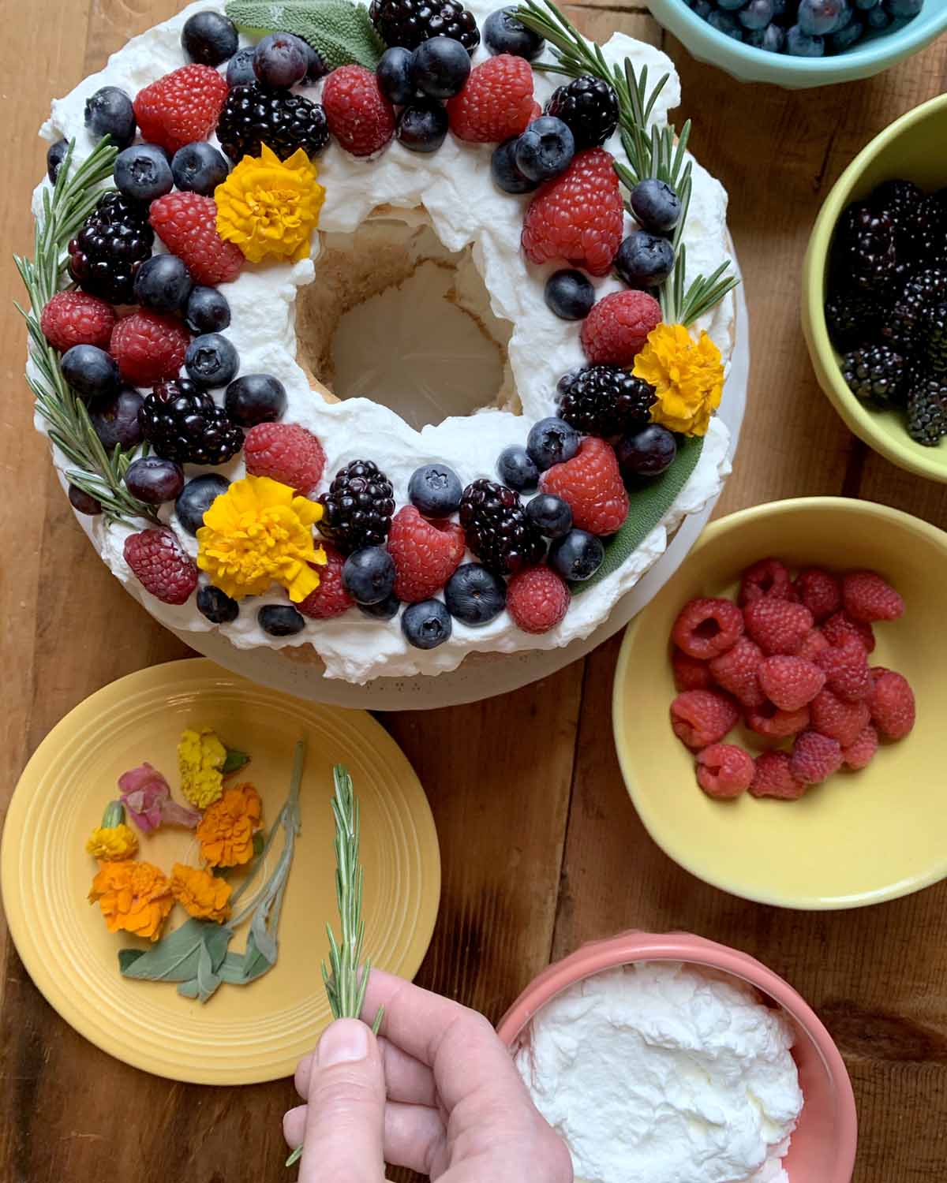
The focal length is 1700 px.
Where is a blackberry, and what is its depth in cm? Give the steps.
Location: (270, 123)
Opposite edges: (218, 120), (328, 127)
Apparent size = sqrt((328 - 218)**2 + (127 - 120)**2) = 110 px
Physical size ~ 3.5 cm
Distance from the camera = focal length * physical size / apparent size = 1700 * 3.5 / 110 = 54.1 cm
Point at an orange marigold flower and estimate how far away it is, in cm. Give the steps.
Location: (231, 827)
Opposite edges: (215, 866), (248, 785)
Apparent size = sqrt((248 - 215)**2 + (866 - 785)**2) = 87 px
Physical size ~ 3.4 cm
Distance from the camera = focal length * physical size / apparent size = 1700 * 3.4 / 87 = 66.4 cm
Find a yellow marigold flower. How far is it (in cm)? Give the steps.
Location: (260, 539)
Opposite edges: (203, 520), (324, 561)
Apparent size = sqrt((324 - 203)**2 + (561 - 520)**2) = 128 px
Physical size ~ 4.0 cm
Distance from the camera = focal length * physical size / apparent size = 1700 * 4.0 / 128 = 53.1 cm
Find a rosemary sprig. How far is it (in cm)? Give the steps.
Location: (45, 357)
Opposite edges: (70, 144), (113, 520)
Apparent size = sqrt((113 - 70)**2 + (520 - 144)**2) = 378 px
Physical size ~ 12.2 cm
Distance from the camera = focal length * physical size / apparent size = 1700 * 12.2 / 378 = 54.9 cm
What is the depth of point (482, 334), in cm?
66.9
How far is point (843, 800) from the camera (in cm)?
67.8
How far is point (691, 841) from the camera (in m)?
0.646
